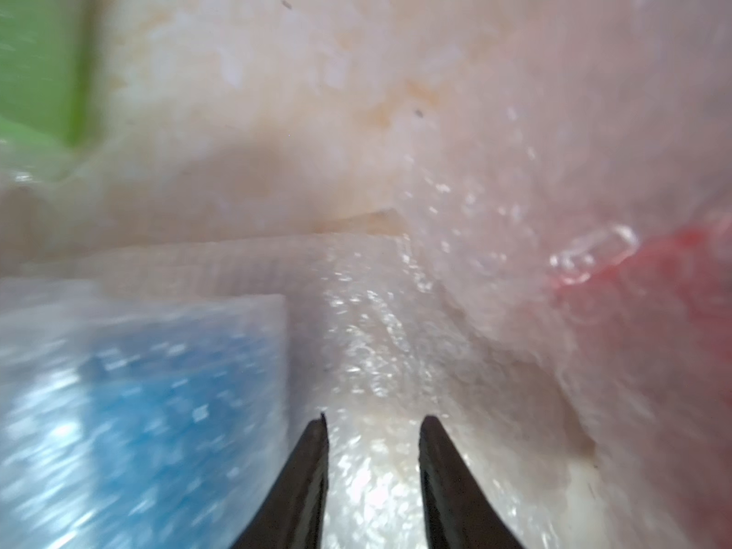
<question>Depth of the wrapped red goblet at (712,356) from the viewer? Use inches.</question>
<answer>4.0in.</answer>
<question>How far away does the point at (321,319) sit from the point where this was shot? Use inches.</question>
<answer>5.8in.</answer>
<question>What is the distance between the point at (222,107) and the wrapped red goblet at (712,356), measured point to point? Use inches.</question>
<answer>9.5in.</answer>
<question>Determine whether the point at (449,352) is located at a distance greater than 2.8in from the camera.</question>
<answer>Yes.</answer>
